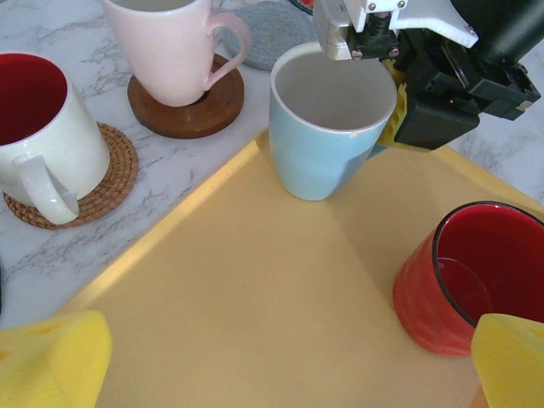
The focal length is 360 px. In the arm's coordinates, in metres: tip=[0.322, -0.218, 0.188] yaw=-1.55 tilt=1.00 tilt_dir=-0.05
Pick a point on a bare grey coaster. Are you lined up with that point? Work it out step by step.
Bare grey coaster: pixel (271, 32)
Where the gripper would land if lowered straight down: (267, 377)
Gap right in the image ≈ -0.010 m
Gap up in the image ≈ 0.352 m
Image right, in the arm's axes = (cos(yaw), sin(yaw)) = (cos(-1.55), sin(-1.55)) = (0.021, -1.000)
Image up, in the arm's axes = (-sin(yaw), cos(yaw)) = (1.000, 0.021)
Move = gap right × image right + gap up × image up = -0.010 × (0.021, -1.000) + 0.352 × (1.000, 0.021) = (0.352, 0.017) m
Target = tip + move = (0.322, -0.218) + (0.352, 0.017) = (0.674, -0.201) m
Distance to move = √(0.352² + 0.017²) = 0.352 m
Lined up (within 0.02 m)? 0.352 ≥ 0.02, so no
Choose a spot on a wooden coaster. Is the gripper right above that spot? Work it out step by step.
Wooden coaster: pixel (192, 106)
Where the gripper would land if lowered straight down: (267, 377)
Gap right in the image ≈ -0.080 m
Gap up in the image ≈ 0.233 m
Image right, in the arm's axes = (cos(yaw), sin(yaw)) = (cos(-1.55), sin(-1.55)) = (0.021, -1.000)
Image up, in the arm's axes = (-sin(yaw), cos(yaw)) = (1.000, 0.021)
Move = gap right × image right + gap up × image up = -0.080 × (0.021, -1.000) + 0.233 × (1.000, 0.021) = (0.231, 0.085) m
Target = tip + move = (0.322, -0.218) + (0.231, 0.085) = (0.553, -0.133) m
Distance to move = √(0.231² + 0.085²) = 0.246 m
Lined up (within 0.02 m)? 0.246 ≥ 0.02, so no
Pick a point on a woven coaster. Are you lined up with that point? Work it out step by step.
Woven coaster: pixel (104, 175)
Where the gripper would land if lowered straight down: (267, 377)
Gap right in the image ≈ -0.143 m
Gap up in the image ≈ 0.153 m
Image right, in the arm's axes = (cos(yaw), sin(yaw)) = (cos(-1.55), sin(-1.55)) = (0.021, -1.000)
Image up, in the arm's axes = (-sin(yaw), cos(yaw)) = (1.000, 0.021)
Move = gap right × image right + gap up × image up = -0.143 × (0.021, -1.000) + 0.153 × (1.000, 0.021) = (0.150, 0.146) m
Target = tip + move = (0.322, -0.218) + (0.150, 0.146) = (0.472, -0.072) m
Distance to move = √(0.150² + 0.146²) = 0.209 m
Lined up (within 0.02 m)? 0.209 ≥ 0.02, so no
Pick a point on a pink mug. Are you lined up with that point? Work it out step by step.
Pink mug: pixel (169, 46)
Where the gripper would land if lowered straight down: (267, 377)
Gap right in the image ≈ -0.083 m
Gap up in the image ≈ 0.218 m
Image right, in the arm's axes = (cos(yaw), sin(yaw)) = (cos(-1.55), sin(-1.55)) = (0.021, -1.000)
Image up, in the arm's axes = (-sin(yaw), cos(yaw)) = (1.000, 0.021)
Move = gap right × image right + gap up × image up = -0.083 × (0.021, -1.000) + 0.218 × (1.000, 0.021) = (0.216, 0.088) m
Target = tip + move = (0.322, -0.218) + (0.216, 0.088) = (0.538, -0.130) m
Distance to move = √(0.216² + 0.088²) = 0.233 m
Lined up (within 0.02 m)? 0.233 ≥ 0.02, so no
